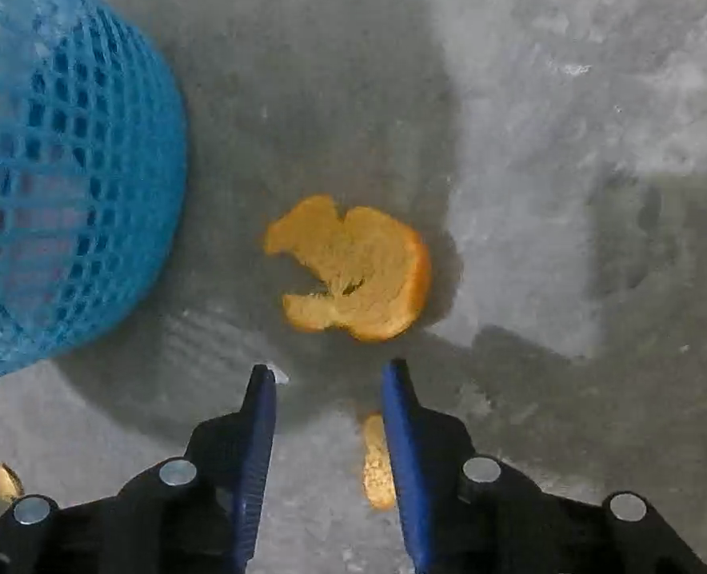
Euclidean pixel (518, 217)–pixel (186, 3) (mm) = 185
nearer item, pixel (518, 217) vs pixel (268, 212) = pixel (518, 217)
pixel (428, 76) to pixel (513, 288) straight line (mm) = 85
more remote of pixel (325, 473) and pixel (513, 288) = pixel (325, 473)
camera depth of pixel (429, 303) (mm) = 181
